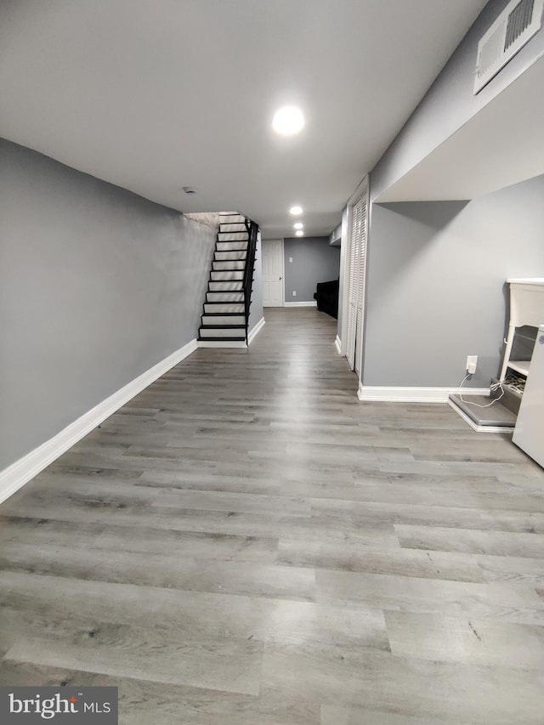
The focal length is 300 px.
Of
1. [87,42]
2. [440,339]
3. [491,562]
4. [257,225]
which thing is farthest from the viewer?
[257,225]

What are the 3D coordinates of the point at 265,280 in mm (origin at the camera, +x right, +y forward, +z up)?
(-208, 9859, 2659)

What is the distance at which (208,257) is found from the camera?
575cm

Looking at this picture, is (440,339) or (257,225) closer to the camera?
(440,339)

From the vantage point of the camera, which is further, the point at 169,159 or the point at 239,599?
the point at 169,159

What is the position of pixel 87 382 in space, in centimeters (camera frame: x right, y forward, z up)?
(-161, 264, -17)

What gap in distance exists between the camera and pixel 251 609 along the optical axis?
4.06 feet

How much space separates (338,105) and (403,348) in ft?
6.93

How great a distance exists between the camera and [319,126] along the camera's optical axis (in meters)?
1.74

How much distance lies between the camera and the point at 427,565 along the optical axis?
141 cm

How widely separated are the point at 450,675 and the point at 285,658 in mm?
563

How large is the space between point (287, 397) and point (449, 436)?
1518 mm

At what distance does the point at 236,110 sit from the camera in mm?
1570

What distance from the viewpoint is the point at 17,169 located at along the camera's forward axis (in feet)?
6.28

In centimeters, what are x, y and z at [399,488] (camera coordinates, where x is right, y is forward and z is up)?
(80, 190, -79)

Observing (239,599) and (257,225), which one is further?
(257,225)

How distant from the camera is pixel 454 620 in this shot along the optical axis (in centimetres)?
119

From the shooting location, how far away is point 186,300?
187 inches

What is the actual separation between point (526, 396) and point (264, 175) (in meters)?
2.73

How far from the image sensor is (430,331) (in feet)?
9.63

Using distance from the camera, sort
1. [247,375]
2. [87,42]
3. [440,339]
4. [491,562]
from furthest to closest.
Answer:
[247,375] → [440,339] → [491,562] → [87,42]

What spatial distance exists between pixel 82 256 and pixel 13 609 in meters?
2.34

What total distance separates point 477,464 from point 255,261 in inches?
204
